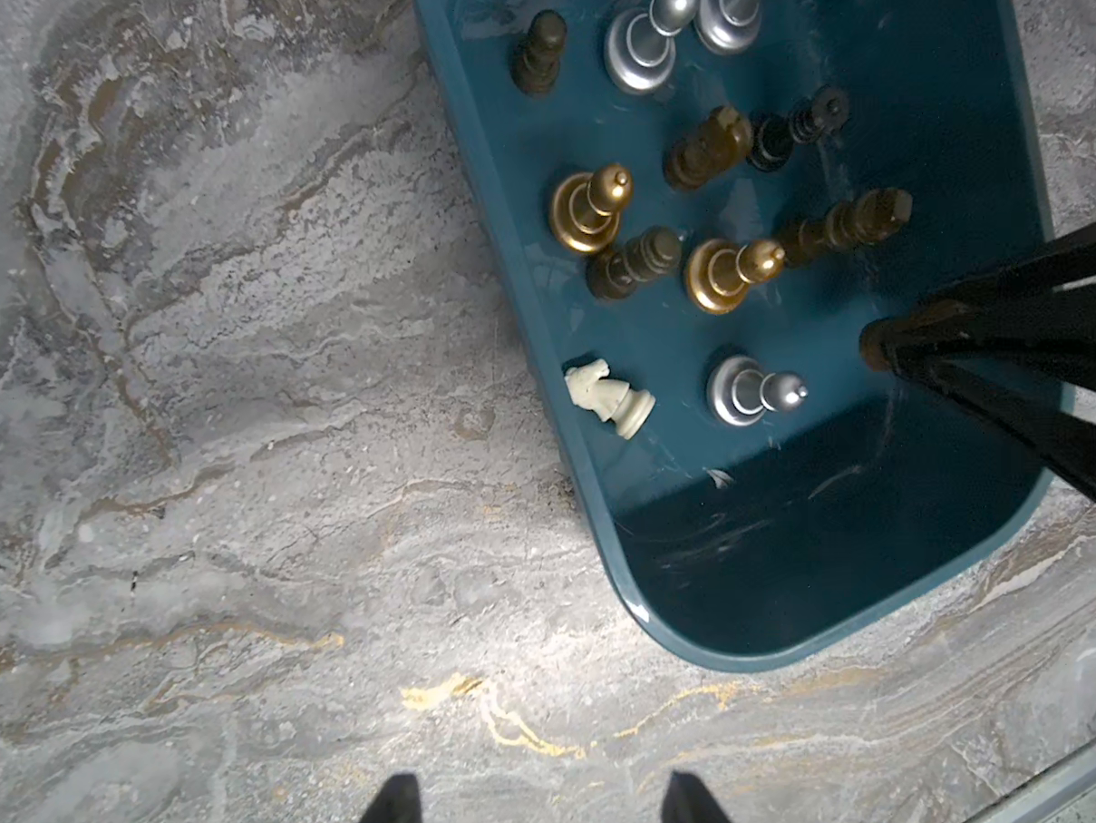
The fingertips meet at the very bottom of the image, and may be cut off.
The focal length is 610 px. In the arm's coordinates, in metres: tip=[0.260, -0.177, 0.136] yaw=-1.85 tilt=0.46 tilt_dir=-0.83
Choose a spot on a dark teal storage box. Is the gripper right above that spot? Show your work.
Dark teal storage box: pixel (775, 531)
Where the gripper would land: (459, 590)
Offset right in the picture ≈ 0.118 m
Offset up in the picture ≈ 0.016 m
Picture right, in the arm's axes = (cos(yaw), sin(yaw)) = (cos(-1.85), sin(-1.85)) = (-0.276, -0.961)
Picture up, in the arm's axes = (-sin(yaw), cos(yaw)) = (0.961, -0.276)
Move = offset right × picture right + offset up × picture up = 0.118 × (-0.276, -0.961) + 0.016 × (0.961, -0.276) = (-0.017, -0.118) m
Target = tip + move = (0.260, -0.177) + (-0.017, -0.118) = (0.243, -0.295) m
Distance to move = √((-0.017)² + (-0.118)²) = 0.119 m
Lined up (within 0.02 m)? 0.119 ≥ 0.02, so no
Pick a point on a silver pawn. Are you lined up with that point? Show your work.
Silver pawn: pixel (643, 32)
Where the gripper would land: (459, 590)
Offset right in the picture ≈ 0.058 m
Offset up in the picture ≈ 0.173 m
Picture right, in the arm's axes = (cos(yaw), sin(yaw)) = (cos(-1.85), sin(-1.85)) = (-0.276, -0.961)
Picture up, in the arm's axes = (-sin(yaw), cos(yaw)) = (0.961, -0.276)
Move = offset right × picture right + offset up × picture up = 0.058 × (-0.276, -0.961) + 0.173 × (0.961, -0.276) = (0.150, -0.103) m
Target = tip + move = (0.260, -0.177) + (0.150, -0.103) = (0.410, -0.280) m
Distance to move = √(0.150² + (-0.103)²) = 0.182 m
Lined up (within 0.02 m)? 0.182 ≥ 0.02, so no
